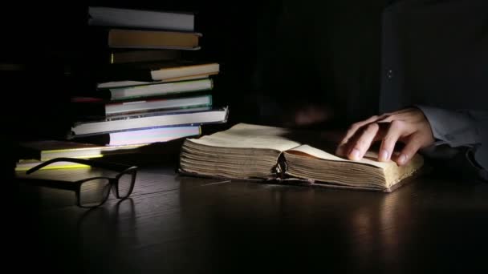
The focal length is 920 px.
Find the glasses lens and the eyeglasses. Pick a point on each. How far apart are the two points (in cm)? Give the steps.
Glasses lens: at (94, 192), depth ≈ 124.2 cm
Eyeglasses: at (93, 184), depth ≈ 129.7 cm
Gap in the image plane ≈ 1.3 cm
Depth gap = 129.7 − 124.2 = 5.5 cm
Straight-line distance = √(gap in the image plane² + depth gap²) = √(1.3² + 5.5²) = 5.7 cm
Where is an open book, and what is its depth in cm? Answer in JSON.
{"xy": [288, 159], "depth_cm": 129.1}
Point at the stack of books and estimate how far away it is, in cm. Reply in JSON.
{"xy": [140, 83], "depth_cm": 152.2}
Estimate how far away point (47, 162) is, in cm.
139.1
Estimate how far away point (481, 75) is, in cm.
157.9
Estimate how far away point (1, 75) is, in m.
1.63
